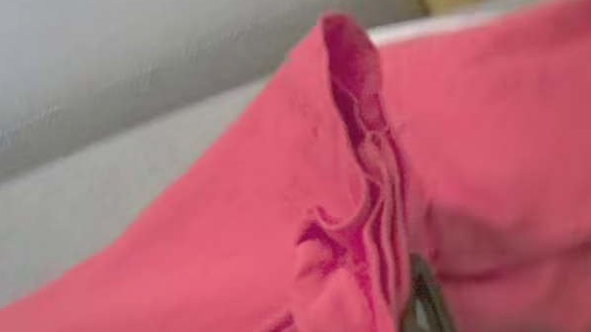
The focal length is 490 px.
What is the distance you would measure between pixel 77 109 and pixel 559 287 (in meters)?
0.471

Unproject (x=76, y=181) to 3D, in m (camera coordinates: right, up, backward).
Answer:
(-0.126, -0.011, -0.312)

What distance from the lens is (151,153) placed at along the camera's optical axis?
304mm

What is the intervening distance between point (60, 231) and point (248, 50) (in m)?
0.270

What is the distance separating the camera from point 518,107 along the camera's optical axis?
15.6 centimetres

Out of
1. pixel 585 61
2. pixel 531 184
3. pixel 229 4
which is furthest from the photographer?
pixel 229 4

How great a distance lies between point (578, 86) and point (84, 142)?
0.451m

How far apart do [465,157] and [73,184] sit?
0.241m

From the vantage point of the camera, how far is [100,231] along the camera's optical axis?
0.256 metres

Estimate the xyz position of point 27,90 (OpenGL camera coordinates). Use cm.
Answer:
(-25.1, 6.9, -52.2)

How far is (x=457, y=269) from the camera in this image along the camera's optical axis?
0.132 m

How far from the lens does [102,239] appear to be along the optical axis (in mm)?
249

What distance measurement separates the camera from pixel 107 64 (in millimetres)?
507

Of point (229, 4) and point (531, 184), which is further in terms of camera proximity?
point (229, 4)

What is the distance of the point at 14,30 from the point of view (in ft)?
2.063

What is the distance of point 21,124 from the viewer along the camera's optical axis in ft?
1.658

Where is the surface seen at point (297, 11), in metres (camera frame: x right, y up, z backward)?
(0.005, 0.144, -0.487)

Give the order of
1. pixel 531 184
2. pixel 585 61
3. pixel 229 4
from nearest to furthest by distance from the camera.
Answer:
pixel 531 184 < pixel 585 61 < pixel 229 4

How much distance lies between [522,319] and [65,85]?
19.17 inches

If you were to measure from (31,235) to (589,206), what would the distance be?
10.63 inches

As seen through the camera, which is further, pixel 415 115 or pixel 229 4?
pixel 229 4

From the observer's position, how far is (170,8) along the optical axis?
1.731ft
